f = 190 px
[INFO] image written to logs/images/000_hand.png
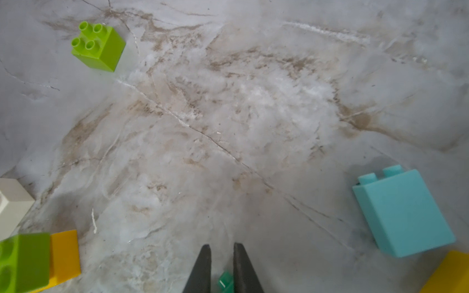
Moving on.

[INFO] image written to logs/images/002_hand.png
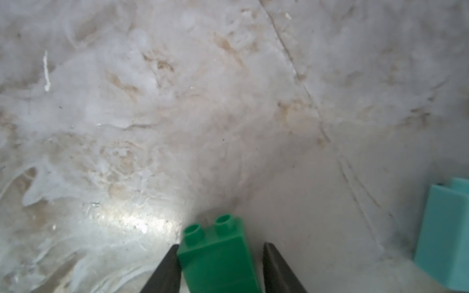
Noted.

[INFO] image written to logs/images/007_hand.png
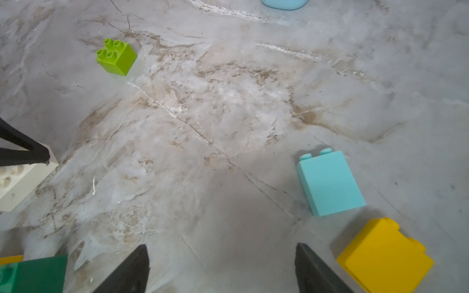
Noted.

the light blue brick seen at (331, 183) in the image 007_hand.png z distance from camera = 0.138 metres
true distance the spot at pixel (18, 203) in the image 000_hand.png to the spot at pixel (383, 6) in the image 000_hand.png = 0.332 metres
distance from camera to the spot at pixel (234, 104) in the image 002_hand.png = 0.090 metres
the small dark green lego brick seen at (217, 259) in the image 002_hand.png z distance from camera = 0.082 metres
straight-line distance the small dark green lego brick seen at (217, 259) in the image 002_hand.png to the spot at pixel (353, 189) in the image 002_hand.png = 0.072 metres
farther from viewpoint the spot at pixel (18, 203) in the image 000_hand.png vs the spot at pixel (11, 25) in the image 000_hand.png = the spot at pixel (11, 25) in the image 000_hand.png
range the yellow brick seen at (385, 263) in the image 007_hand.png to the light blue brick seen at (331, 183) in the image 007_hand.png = 0.051 metres
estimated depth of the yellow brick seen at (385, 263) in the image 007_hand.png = 0.119 metres
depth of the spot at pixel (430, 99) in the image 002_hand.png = 0.092 metres
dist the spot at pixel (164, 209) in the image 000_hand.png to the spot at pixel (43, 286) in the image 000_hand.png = 0.083 metres
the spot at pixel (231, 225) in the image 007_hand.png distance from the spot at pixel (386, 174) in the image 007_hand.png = 0.125 metres
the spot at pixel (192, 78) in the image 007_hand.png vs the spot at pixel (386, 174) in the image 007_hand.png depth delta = 0.057 metres
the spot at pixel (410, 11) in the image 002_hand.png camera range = 0.088 metres
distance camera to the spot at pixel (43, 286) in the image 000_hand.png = 0.109 metres
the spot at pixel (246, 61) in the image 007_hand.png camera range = 0.206 metres
